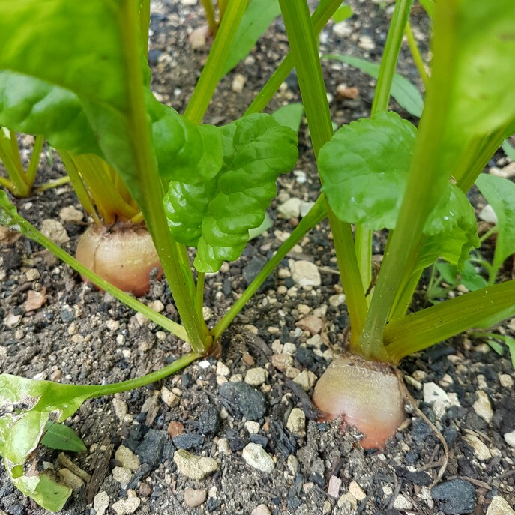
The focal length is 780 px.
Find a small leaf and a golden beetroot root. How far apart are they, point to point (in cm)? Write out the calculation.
Small leaf: pixel (232, 191), depth ≈ 39.3 cm
Golden beetroot root: pixel (361, 398), depth ≈ 44.8 cm
Gap across the image ≈ 13.6 cm
Depth gap = 44.8 - 39.3 = 5.5 cm
Total distance = √(gap across the image² + depth gap²) = √(13.6² + 5.5²) = 14.7 cm
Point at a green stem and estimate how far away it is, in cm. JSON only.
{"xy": [97, 279], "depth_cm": 47.3}
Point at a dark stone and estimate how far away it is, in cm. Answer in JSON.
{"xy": [244, 399], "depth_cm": 46.4}
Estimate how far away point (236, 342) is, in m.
0.495
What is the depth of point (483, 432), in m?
0.458
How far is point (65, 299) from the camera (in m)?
0.520
